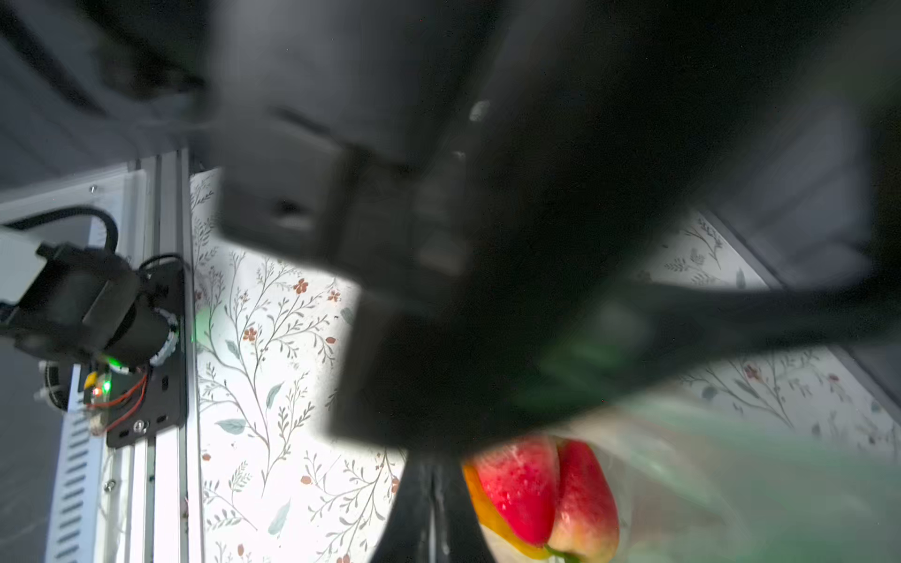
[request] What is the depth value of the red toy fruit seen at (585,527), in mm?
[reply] 210
